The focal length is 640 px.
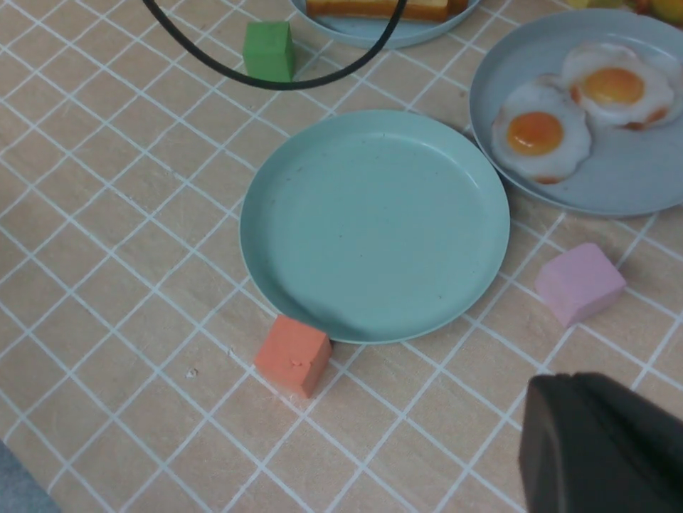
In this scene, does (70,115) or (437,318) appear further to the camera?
(70,115)

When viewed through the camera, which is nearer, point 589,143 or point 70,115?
point 589,143

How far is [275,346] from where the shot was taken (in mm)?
398

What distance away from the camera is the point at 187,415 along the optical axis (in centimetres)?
41.6

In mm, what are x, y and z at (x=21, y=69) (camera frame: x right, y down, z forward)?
(-288, -169, 576)

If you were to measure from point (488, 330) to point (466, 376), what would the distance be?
35 millimetres

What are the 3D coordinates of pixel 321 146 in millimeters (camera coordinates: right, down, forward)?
(-15, -85, 500)

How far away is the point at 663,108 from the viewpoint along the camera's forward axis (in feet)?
1.552

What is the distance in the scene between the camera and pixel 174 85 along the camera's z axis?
551 mm

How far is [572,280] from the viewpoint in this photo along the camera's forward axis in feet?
1.319

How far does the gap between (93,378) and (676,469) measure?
411 millimetres

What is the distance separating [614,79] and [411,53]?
0.518ft

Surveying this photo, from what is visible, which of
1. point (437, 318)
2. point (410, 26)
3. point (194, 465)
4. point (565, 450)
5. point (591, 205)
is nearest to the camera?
point (565, 450)

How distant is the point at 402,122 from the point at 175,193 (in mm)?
183

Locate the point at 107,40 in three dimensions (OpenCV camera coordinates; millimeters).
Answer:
(-212, -196, 583)

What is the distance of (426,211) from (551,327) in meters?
0.117

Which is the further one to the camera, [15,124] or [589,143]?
[15,124]

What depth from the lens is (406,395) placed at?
410 millimetres

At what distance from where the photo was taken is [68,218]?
0.496 metres

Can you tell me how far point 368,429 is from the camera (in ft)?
1.319

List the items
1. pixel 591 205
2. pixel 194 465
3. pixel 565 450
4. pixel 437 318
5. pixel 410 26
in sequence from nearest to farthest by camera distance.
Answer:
1. pixel 565 450
2. pixel 194 465
3. pixel 437 318
4. pixel 591 205
5. pixel 410 26

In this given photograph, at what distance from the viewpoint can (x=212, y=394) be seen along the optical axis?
0.421 meters
